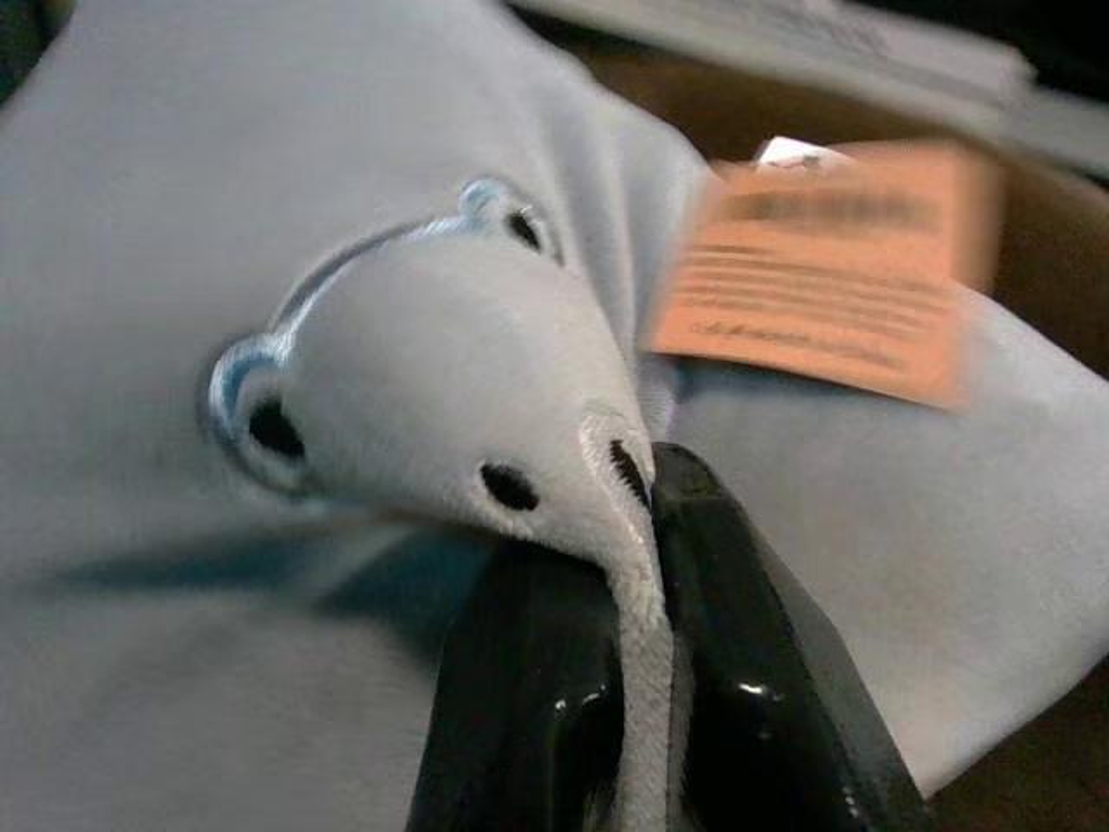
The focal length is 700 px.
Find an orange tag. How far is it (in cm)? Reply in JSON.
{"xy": [830, 278], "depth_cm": 12.0}
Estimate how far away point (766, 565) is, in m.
0.068
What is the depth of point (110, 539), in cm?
8.5
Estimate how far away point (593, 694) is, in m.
0.060
